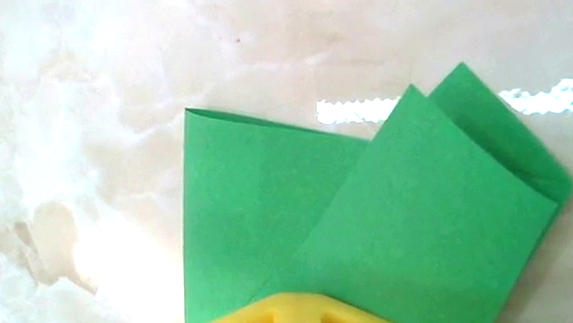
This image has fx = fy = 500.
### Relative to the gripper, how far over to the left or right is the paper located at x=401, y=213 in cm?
1.5 centimetres right

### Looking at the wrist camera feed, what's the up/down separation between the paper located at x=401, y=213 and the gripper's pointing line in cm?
2.7 centimetres up

